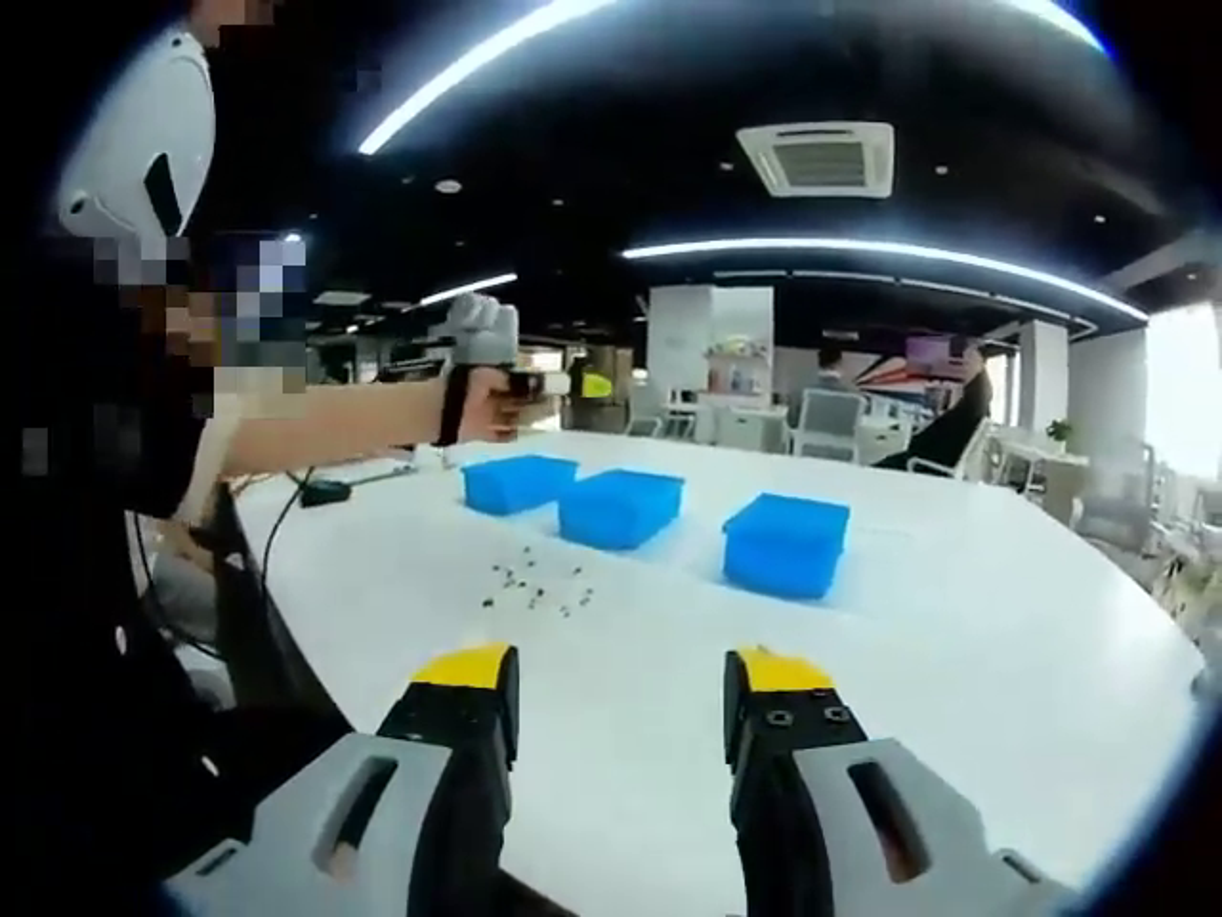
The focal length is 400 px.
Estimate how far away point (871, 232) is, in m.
2.631
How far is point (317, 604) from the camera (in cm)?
27.2
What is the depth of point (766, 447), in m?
3.242
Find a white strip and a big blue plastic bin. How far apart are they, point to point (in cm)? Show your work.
White strip: at (871, 247), depth ≈ 281.0 cm
Big blue plastic bin: at (524, 482), depth ≈ 57.7 cm
Offset in the image plane ≈ 318.4 cm
Depth offset = 281.0 - 57.7 = 223.3 cm
Total distance = sqrt(offset in the image plane^2 + depth offset^2) = sqrt(318.4^2 + 223.3^2) = 388.9 cm
